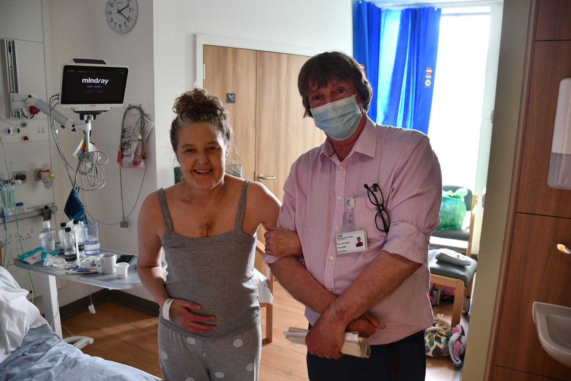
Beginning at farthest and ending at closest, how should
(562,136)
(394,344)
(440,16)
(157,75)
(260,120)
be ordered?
(440,16)
(260,120)
(157,75)
(562,136)
(394,344)

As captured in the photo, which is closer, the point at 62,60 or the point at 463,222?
the point at 62,60

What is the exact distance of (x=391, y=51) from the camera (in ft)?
15.3

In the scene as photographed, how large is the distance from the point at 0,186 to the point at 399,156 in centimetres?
253

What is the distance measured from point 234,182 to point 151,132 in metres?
1.76

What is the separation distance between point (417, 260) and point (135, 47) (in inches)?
105

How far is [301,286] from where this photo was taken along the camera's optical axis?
126 cm

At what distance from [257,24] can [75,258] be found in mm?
2399

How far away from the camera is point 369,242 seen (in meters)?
1.19

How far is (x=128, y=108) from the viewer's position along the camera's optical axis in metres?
3.07

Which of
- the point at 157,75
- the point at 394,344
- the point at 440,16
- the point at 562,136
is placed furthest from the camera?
the point at 440,16

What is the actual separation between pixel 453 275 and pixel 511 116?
1.59m

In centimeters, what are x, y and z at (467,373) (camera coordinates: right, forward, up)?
(87, 197, -88)

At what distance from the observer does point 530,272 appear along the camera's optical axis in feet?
5.52

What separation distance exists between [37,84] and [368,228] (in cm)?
263

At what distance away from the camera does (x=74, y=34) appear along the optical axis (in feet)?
9.92

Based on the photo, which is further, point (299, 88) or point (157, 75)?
point (157, 75)

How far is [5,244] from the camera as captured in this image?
8.70ft

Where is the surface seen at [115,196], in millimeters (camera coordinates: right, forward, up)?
(-1351, 3281, -47)

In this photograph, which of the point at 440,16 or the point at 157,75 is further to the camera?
the point at 440,16

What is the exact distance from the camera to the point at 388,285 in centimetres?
112

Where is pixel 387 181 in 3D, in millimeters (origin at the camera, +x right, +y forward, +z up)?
(292, 1179, 25)

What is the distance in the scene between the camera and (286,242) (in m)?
1.31
